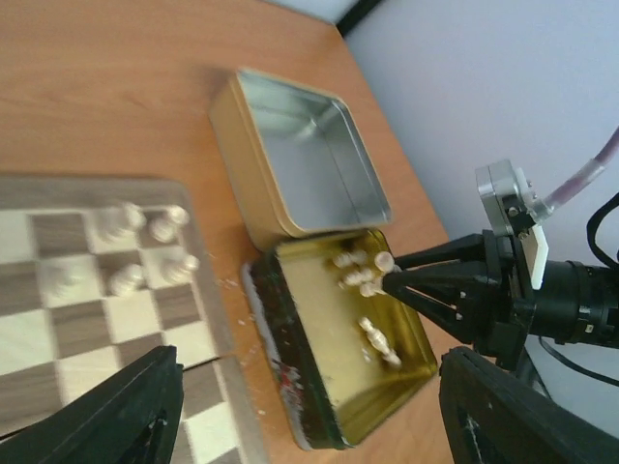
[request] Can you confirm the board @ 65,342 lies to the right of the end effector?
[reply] No
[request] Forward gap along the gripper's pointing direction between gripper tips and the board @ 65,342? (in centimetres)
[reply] 9
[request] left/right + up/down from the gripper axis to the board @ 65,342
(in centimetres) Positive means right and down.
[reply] (-14, 7)
